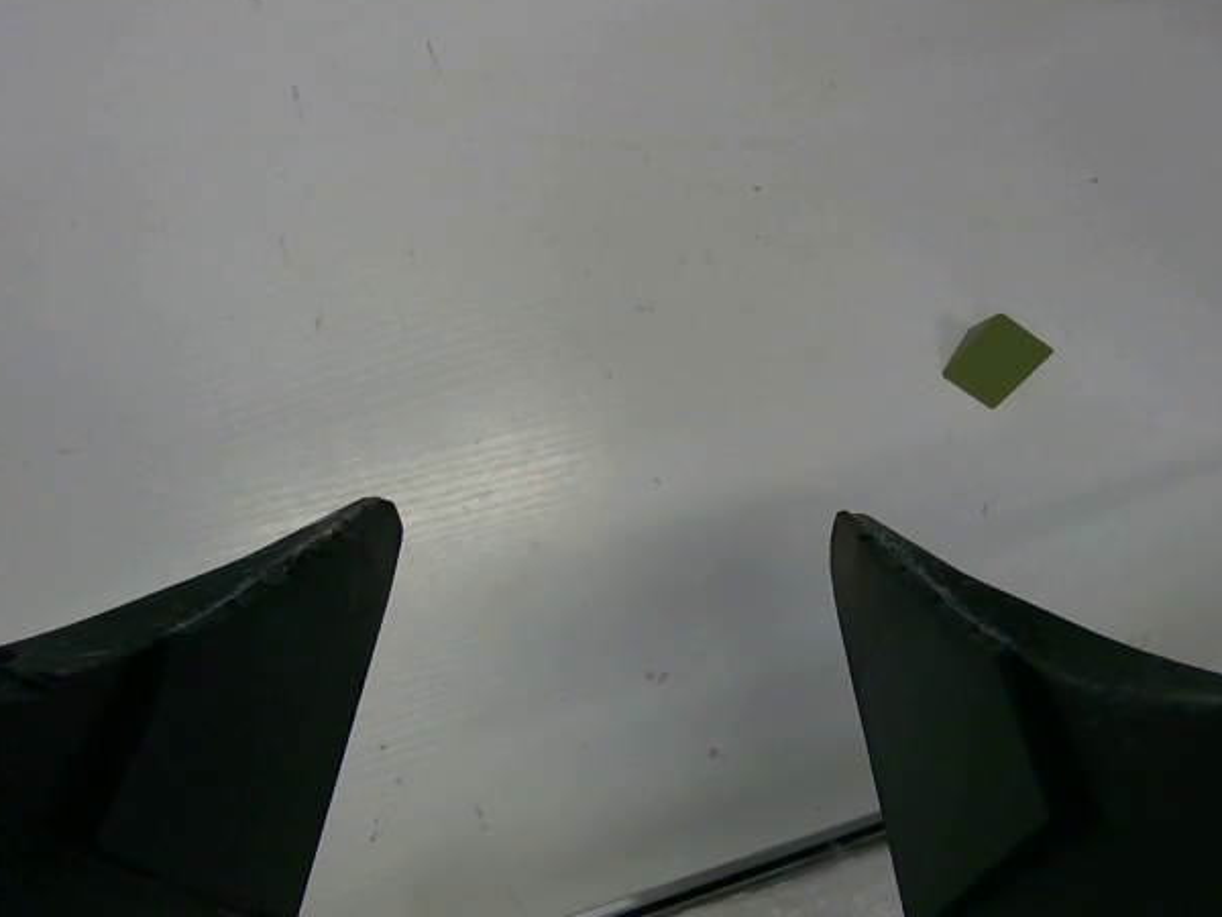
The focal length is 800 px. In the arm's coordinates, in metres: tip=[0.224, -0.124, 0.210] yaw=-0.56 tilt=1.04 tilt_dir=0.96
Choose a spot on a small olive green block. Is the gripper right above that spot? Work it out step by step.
Small olive green block: pixel (1001, 351)
Where the gripper would land: (587, 544)
Error right in the picture ≈ 0.179 m
Error up in the picture ≈ 0.085 m
Picture right, in the arm's axes = (cos(yaw), sin(yaw)) = (cos(-0.56), sin(-0.56)) = (0.847, -0.531)
Picture up, in the arm's axes = (-sin(yaw), cos(yaw)) = (0.531, 0.847)
Move = error right × picture right + error up × picture up = 0.179 × (0.847, -0.531) + 0.085 × (0.531, 0.847) = (0.197, -0.023) m
Target = tip + move = (0.224, -0.124) + (0.197, -0.023) = (0.421, -0.147) m
Distance to move = √(0.197² + (-0.023)²) = 0.198 m
Lined up (within 0.02 m)? 0.198 ≥ 0.02, so no
